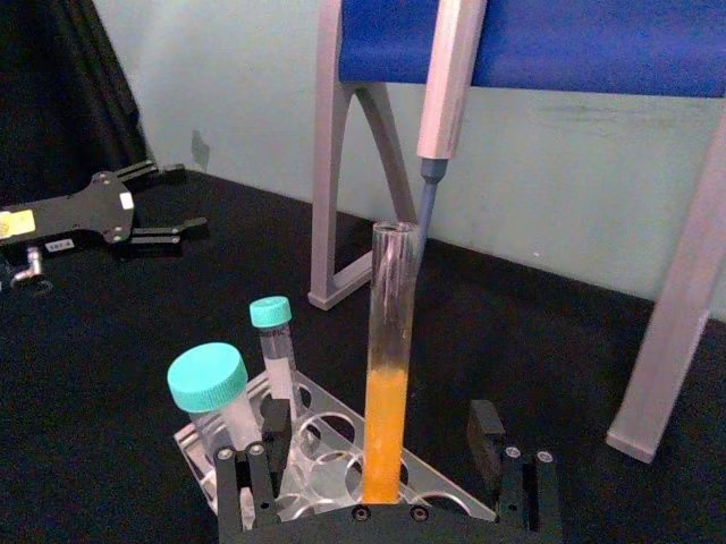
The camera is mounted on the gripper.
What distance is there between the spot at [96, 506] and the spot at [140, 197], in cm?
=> about 59.0 centimetres
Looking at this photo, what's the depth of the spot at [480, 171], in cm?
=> about 45.4 centimetres
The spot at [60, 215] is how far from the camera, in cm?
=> about 34.6 centimetres
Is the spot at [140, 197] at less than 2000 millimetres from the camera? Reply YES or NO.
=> YES
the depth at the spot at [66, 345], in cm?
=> about 42.6 centimetres
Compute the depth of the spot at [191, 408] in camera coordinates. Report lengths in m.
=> about 0.194 metres
